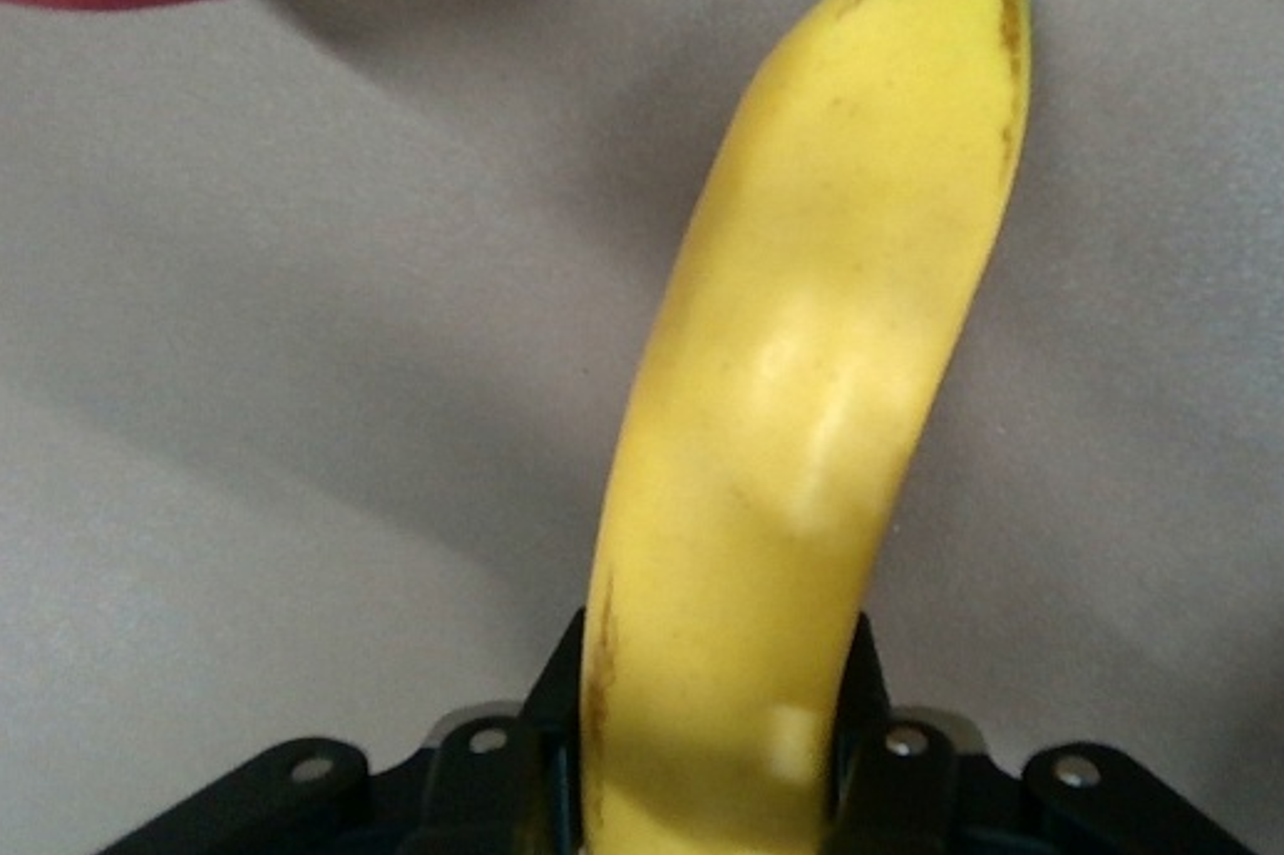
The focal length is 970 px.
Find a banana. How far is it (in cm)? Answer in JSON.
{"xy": [848, 217], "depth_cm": 10.5}
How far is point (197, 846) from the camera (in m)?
0.095
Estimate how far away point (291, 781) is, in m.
0.106
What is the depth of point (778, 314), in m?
0.106
